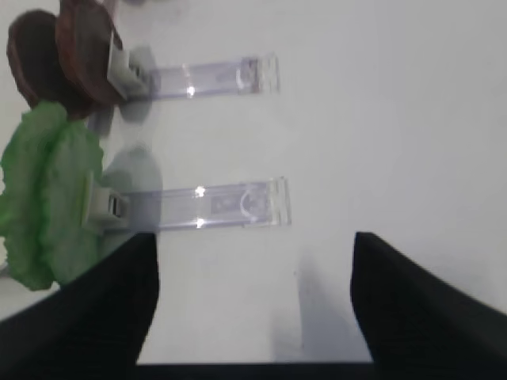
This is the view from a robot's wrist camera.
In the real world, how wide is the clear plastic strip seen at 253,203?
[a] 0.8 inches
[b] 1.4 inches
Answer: [b]
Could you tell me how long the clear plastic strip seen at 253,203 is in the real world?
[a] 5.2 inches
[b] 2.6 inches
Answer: [a]
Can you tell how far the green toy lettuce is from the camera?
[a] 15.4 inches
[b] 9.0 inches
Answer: [b]
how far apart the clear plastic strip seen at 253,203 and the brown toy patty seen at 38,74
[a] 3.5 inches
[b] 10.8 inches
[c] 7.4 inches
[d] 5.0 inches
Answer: [c]
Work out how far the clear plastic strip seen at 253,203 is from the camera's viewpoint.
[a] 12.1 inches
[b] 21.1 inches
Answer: [a]
